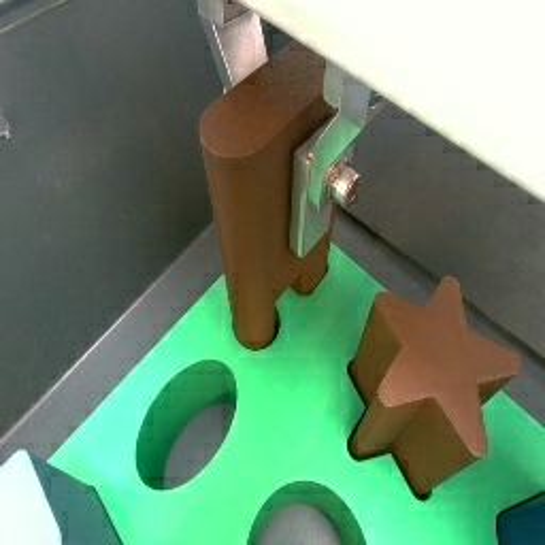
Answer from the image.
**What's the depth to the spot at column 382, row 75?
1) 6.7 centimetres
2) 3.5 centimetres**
1

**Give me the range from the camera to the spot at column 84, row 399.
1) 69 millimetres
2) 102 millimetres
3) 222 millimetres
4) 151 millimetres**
3

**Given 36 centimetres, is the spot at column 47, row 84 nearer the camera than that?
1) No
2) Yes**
2

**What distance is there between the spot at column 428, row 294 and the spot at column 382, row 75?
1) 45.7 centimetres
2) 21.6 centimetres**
2

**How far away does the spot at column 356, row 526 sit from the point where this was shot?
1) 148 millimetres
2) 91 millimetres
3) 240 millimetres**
1

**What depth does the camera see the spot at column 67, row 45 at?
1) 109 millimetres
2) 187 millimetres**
2

